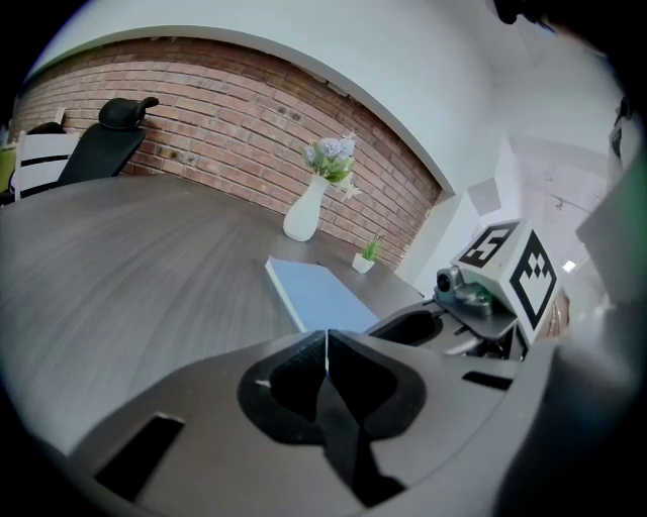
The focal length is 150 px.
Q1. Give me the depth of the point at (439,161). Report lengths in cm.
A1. 66.7 centimetres.

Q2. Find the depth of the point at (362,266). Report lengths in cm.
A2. 47.0 centimetres.

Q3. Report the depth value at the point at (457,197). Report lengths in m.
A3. 0.805 metres.

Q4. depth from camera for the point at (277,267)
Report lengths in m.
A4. 0.254 metres.

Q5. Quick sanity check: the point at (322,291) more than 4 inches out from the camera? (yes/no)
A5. Yes.

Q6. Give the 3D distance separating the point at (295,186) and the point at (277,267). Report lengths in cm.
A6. 55.5 centimetres.

